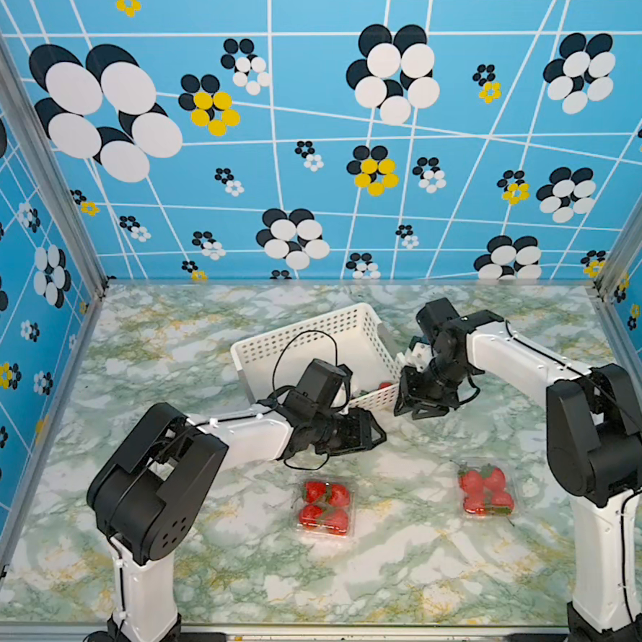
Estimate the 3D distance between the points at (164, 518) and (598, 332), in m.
1.003
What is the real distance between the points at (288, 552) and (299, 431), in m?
0.259
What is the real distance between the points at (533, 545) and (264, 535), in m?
0.436
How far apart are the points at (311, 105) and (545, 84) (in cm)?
40.7
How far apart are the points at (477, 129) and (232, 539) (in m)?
0.840
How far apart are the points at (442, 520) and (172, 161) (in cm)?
81.7
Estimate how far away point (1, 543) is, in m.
0.912
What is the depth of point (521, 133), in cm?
99.0
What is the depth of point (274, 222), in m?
1.146
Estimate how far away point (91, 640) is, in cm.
76.6
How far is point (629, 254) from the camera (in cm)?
115.7
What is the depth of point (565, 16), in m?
0.837
